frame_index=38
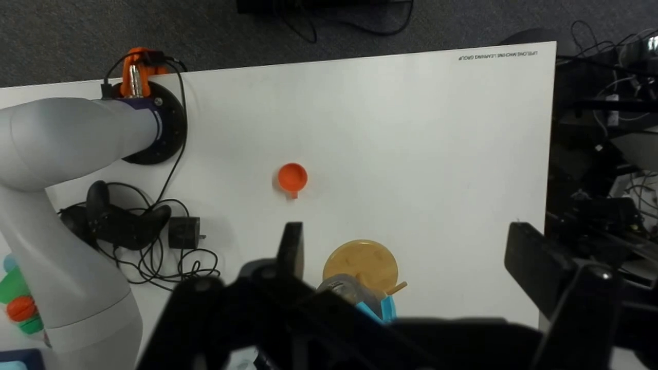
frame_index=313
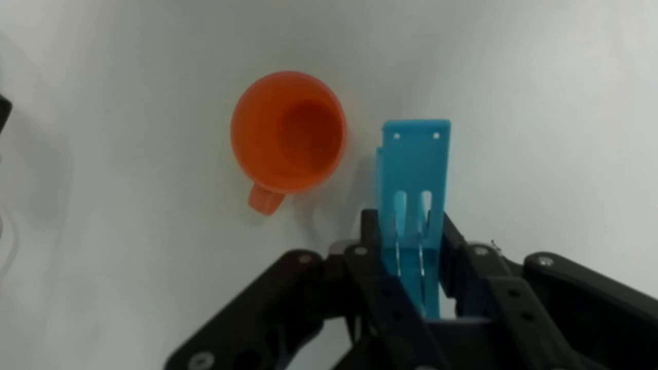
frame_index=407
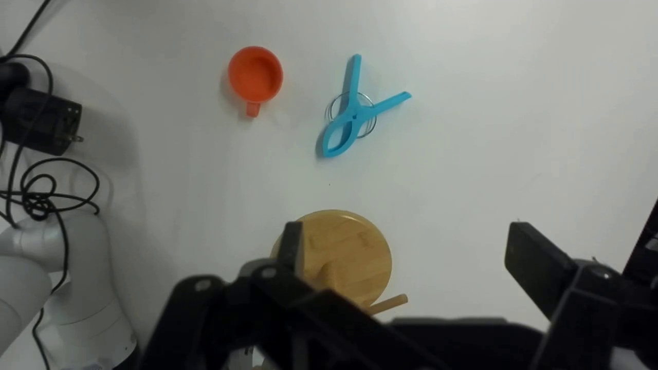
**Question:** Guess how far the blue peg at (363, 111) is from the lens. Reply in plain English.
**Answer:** Estimated at 17 in.

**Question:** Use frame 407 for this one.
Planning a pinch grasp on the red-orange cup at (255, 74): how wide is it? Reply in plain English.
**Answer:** I'd say 2 in.

